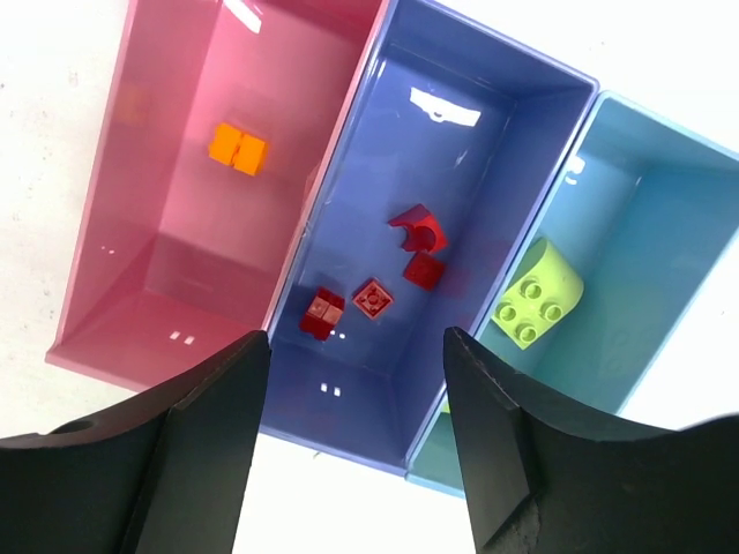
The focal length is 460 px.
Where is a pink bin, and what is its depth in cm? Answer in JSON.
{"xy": [188, 241], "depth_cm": 22.9}
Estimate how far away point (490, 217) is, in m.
0.20
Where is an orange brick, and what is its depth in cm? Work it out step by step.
Position in the image: (252, 149)
Opposite edges: (245, 171), (256, 138)
Apparent span = sqrt((256 - 245)^2 + (171 - 138)^2) = 35 px
Actual span: about 1.6 cm
Distance = focal length * actual span / apparent span = 460 * 1.6 / 35 = 21.0 cm
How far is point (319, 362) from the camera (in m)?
0.24
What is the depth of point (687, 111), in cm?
22.2
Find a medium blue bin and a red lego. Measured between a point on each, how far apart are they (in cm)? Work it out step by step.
Medium blue bin: at (465, 120), depth: about 21.6 cm
Red lego: at (373, 299), depth: about 23.9 cm
Difference across the image: about 9.6 cm
Depth difference = 23.9 - 21.6 = 2.3 cm
Total distance = sqrt(difference across the image^2 + depth difference^2) = sqrt(9.6^2 + 2.3^2) = 9.9 cm
